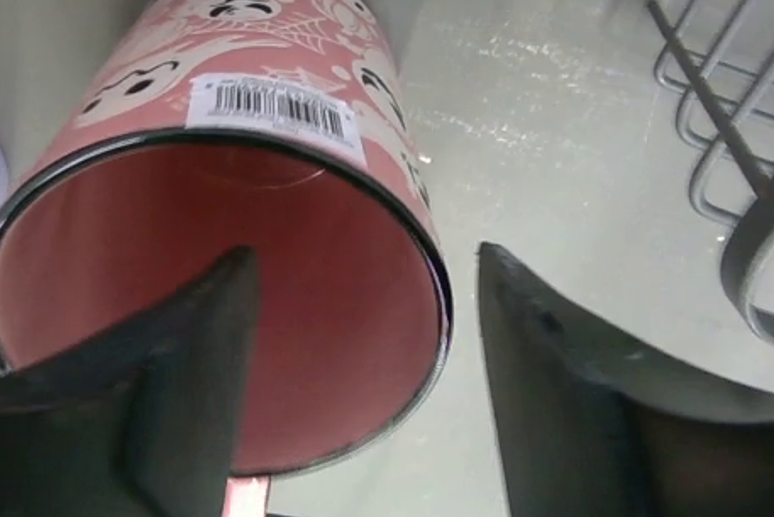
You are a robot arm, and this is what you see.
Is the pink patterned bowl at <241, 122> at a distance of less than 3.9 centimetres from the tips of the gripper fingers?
no
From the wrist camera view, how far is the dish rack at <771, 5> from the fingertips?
16.8 centimetres
